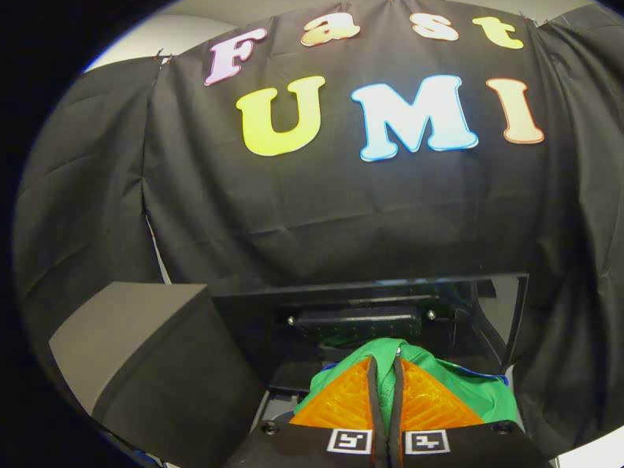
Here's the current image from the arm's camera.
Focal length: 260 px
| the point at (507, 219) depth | 63.6 centimetres. |
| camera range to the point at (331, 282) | 85.8 centimetres. |
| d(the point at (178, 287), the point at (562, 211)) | 105.9 centimetres. |
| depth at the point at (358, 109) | 73.1 centimetres. |
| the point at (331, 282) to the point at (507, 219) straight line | 63.1 centimetres. |
